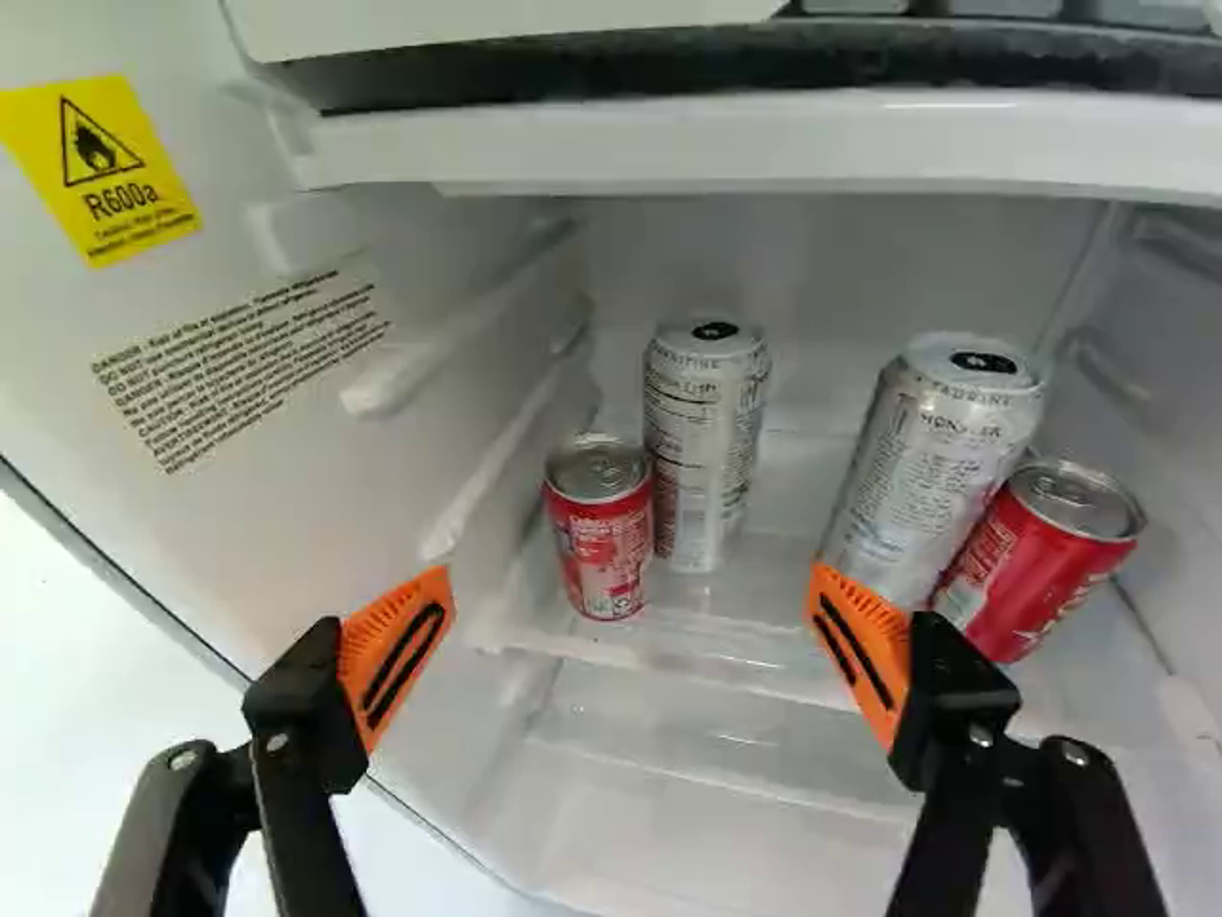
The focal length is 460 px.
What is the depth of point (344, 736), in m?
0.115
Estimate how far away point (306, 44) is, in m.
0.104
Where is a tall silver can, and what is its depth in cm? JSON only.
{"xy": [705, 449], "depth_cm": 23.6}
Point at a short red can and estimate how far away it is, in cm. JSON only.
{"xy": [602, 541], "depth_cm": 23.3}
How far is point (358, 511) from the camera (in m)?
0.179
